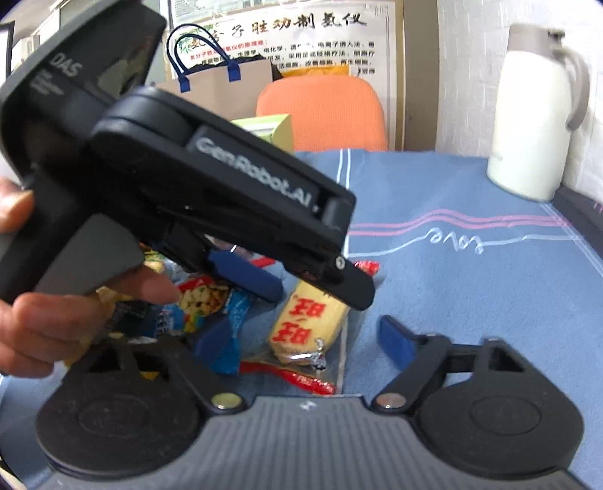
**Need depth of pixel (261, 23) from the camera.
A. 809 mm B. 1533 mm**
A

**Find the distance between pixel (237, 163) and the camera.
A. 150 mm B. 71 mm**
B

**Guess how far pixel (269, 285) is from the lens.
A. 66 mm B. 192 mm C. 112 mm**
B

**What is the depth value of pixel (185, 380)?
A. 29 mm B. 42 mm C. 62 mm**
C

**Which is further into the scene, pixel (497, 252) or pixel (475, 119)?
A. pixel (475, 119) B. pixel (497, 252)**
A

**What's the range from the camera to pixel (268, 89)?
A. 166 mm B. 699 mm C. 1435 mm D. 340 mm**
B

